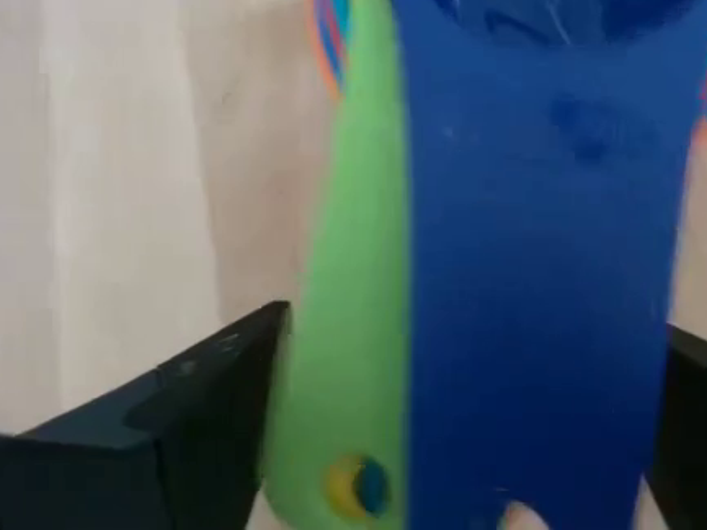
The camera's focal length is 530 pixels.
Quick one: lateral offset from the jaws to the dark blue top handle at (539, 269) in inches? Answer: 0.4 in to the right.
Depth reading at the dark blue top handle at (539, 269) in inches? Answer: Approximately 3.1 in.
